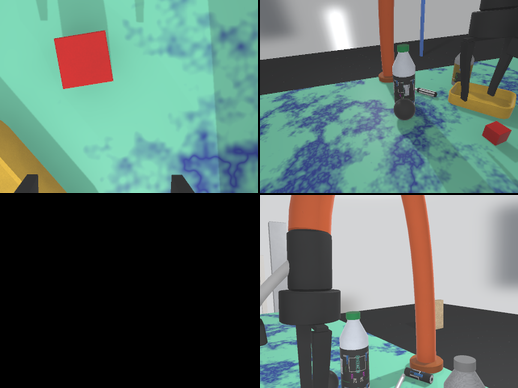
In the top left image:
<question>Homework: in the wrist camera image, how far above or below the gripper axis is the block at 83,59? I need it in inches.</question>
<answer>up 2.2 in</answer>
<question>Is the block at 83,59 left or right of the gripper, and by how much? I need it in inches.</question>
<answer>left 0.5 in</answer>
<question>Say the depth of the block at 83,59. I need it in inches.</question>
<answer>5.8 in</answer>
